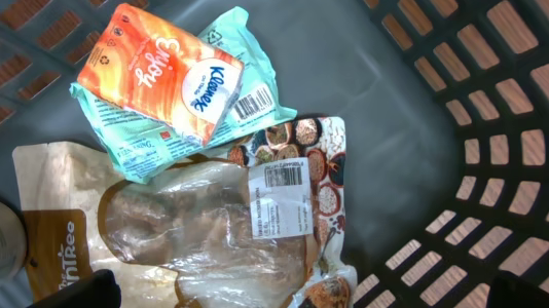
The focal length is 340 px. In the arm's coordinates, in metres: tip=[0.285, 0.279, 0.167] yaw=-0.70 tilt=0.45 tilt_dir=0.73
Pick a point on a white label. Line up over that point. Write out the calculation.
White label: pixel (280, 182)
Going straight down, the gripper lands at: (274, 223)
Offset right in the image ≈ 0.004 m
Offset up in the image ≈ 0.027 m
Image right, in the arm's axes = (cos(yaw), sin(yaw)) = (cos(-0.70), sin(-0.70)) = (0.765, -0.644)
Image up, in the arm's axes = (-sin(yaw), cos(yaw)) = (0.644, 0.765)
Move = offset right × image right + offset up × image up = 0.004 × (0.765, -0.644) + 0.027 × (0.644, 0.765) = (0.020, 0.018) m
Target = tip + move = (0.285, 0.279) + (0.020, 0.018) = (0.305, 0.297) m
Length of the move = √(0.020² + 0.018²) = 0.027 m
Lined up before the move (within 0.02 m)? 0.027 ≥ 0.02, so no
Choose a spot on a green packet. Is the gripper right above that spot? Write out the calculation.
Green packet: pixel (142, 143)
Going straight down, the gripper lands at: (274, 223)
Offset right in the image ≈ -0.084 m
Offset up in the image ≈ 0.050 m
Image right, in the arm's axes = (cos(yaw), sin(yaw)) = (cos(-0.70), sin(-0.70)) = (0.765, -0.644)
Image up, in the arm's axes = (-sin(yaw), cos(yaw)) = (0.644, 0.765)
Move = offset right × image right + offset up × image up = -0.084 × (0.765, -0.644) + 0.050 × (0.644, 0.765) = (-0.032, 0.092) m
Target = tip + move = (0.285, 0.279) + (-0.032, 0.092) = (0.253, 0.371) m
Length of the move = √((-0.032)² + 0.092²) = 0.097 m
Lined up (within 0.02 m)? 0.097 ≥ 0.02, so no
